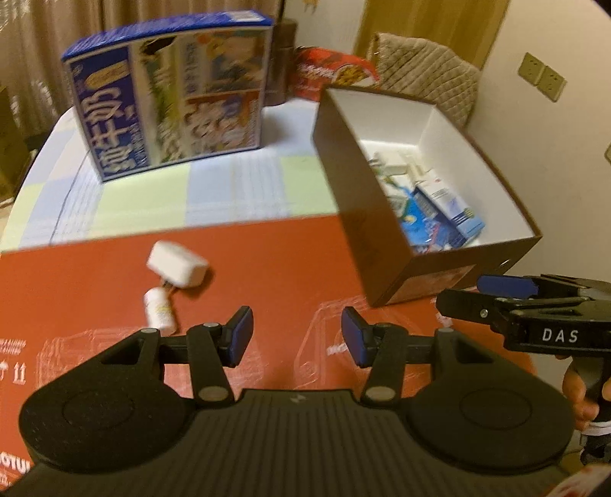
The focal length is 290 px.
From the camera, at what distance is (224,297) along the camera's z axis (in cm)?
30.9

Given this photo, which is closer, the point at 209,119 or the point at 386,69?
the point at 209,119

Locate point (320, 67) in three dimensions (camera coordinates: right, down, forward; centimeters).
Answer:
(5.2, -38.9, 54.7)

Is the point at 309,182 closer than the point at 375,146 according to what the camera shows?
Yes

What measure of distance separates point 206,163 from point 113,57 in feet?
0.76

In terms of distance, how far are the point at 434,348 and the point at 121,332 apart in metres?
0.30

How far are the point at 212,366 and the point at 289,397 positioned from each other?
26mm

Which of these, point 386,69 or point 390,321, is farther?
point 386,69

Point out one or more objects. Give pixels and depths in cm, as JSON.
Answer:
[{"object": "white charger", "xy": [178, 265], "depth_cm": 27.2}, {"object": "red mat", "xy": [290, 260], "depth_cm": 35.2}, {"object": "small white bottle", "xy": [159, 309], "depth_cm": 26.2}, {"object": "desk", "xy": [160, 191], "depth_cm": 38.5}, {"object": "blue carton", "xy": [172, 96], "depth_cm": 32.2}]

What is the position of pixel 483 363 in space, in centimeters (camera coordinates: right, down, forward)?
(5.3, 3.4, 6.3)

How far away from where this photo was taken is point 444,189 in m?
0.42

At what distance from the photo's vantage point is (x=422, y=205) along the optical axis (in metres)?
0.42

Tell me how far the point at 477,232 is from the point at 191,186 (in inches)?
17.48

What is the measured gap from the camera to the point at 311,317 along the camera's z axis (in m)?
0.31

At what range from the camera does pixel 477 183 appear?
0.40 m

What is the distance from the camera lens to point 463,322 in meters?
0.33

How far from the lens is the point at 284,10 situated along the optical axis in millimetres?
1048

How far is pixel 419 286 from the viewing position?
0.29m
